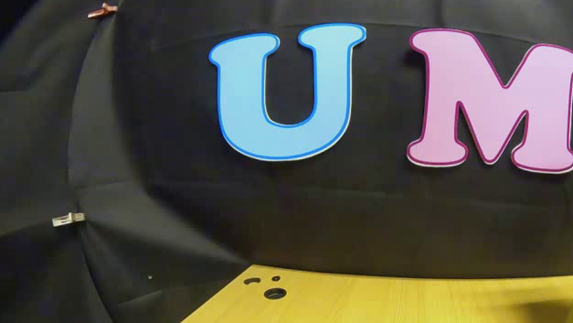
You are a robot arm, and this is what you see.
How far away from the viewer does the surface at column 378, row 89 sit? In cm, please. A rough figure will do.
53 centimeters
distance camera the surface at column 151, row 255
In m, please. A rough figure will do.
0.71 meters
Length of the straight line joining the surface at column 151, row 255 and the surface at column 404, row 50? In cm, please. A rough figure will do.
81 centimeters
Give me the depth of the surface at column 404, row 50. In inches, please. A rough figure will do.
20 inches
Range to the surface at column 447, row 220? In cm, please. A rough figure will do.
52 centimeters
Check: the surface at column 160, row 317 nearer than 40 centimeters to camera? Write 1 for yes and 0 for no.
0
